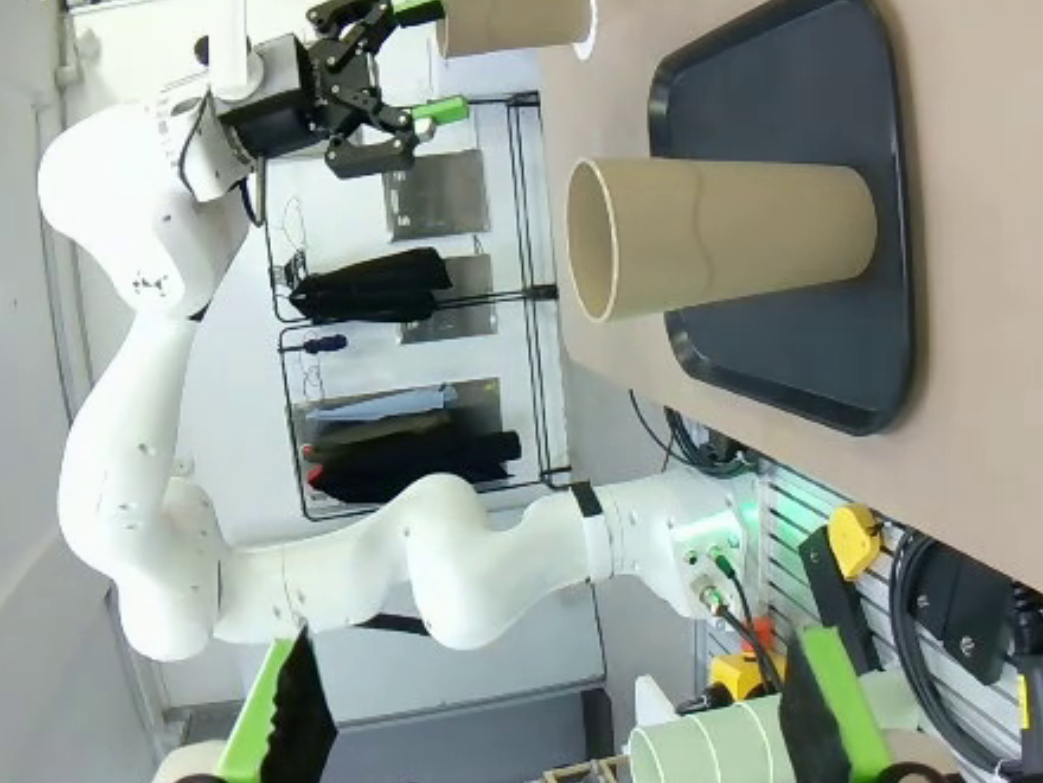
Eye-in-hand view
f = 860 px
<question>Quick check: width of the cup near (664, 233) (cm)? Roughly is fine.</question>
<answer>Something like 7 cm.</answer>
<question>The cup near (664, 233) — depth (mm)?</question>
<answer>403 mm or so.</answer>
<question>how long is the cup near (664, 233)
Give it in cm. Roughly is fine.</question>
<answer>Roughly 17 cm.</answer>
